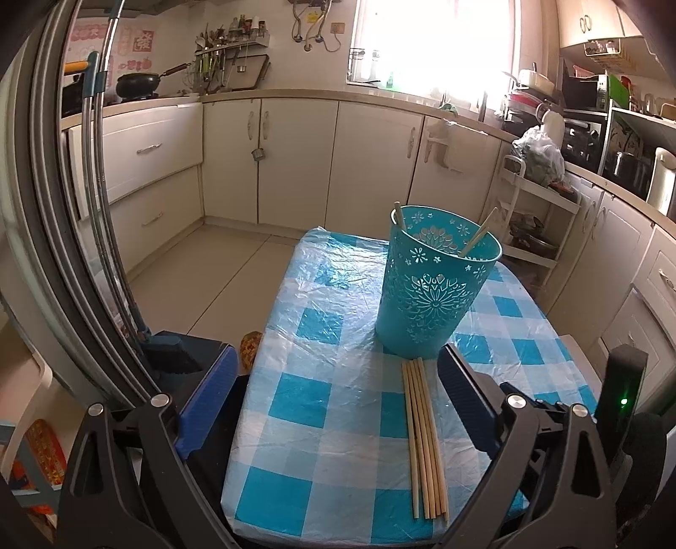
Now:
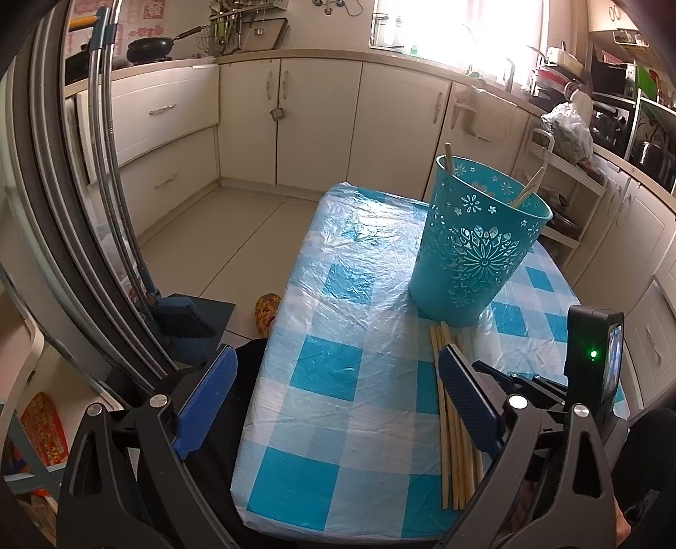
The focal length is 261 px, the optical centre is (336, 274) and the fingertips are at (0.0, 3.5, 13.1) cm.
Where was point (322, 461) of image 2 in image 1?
[298, 478]
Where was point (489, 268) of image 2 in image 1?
[441, 308]
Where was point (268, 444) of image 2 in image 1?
[251, 464]
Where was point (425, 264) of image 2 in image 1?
[386, 307]
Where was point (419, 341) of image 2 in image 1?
[384, 374]
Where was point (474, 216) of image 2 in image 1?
[422, 266]
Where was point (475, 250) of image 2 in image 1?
[426, 294]
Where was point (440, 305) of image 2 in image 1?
[401, 342]
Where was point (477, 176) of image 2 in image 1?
[435, 221]
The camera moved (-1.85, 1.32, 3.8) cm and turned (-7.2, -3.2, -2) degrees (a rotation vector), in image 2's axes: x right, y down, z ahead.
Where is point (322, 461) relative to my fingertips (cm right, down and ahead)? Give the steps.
Match in image 1: (298, 478)
Lens distortion: too large to triangulate
Estimated depth ~ 15.6 cm
Right of the camera ~ -1.0 cm
Down from the camera ~ 13.8 cm
From the fingertips = (right, down, depth) - fingertips = (-1.0, 13.8, 15.6) - (0.0, 3.5, 13.1) = (-1.0, 10.3, 2.5) cm
Between the fingers? no
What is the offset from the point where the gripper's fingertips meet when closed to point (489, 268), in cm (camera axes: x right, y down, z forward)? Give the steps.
Match in image 1: (441, 308)
Lens distortion: too large to triangulate
Estimated depth ~ 20.5 cm
Right of the camera ~ 13.8 cm
Down from the camera ~ -0.6 cm
From the fingertips = (right, down, depth) - fingertips = (13.8, -0.6, 20.5) - (0.0, 3.5, 13.1) = (13.8, -4.1, 7.4) cm
Between the fingers? no
